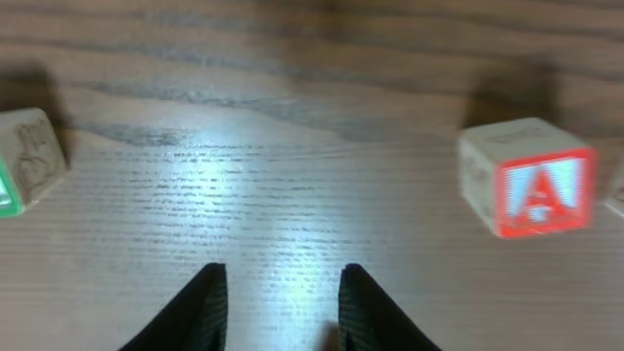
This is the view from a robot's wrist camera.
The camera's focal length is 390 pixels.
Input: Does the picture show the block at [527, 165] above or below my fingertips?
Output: above
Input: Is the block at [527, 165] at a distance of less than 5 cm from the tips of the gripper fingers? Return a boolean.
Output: false
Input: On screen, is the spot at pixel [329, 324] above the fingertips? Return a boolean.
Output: false
